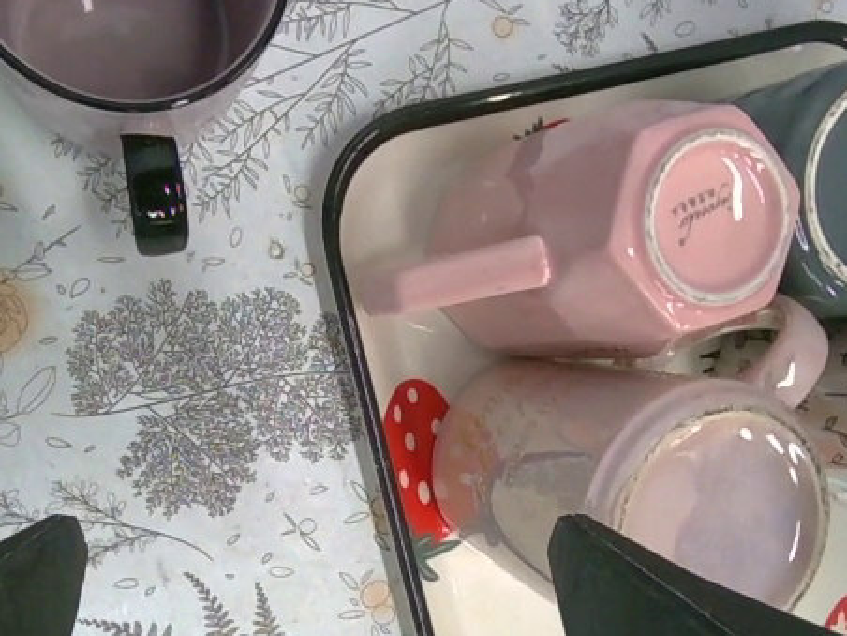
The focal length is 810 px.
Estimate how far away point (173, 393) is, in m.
0.302
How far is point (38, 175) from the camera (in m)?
0.281
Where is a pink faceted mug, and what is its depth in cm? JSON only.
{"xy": [613, 229], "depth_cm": 21.5}
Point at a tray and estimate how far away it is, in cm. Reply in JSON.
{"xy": [486, 627], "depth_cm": 34.1}
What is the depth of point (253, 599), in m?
0.319
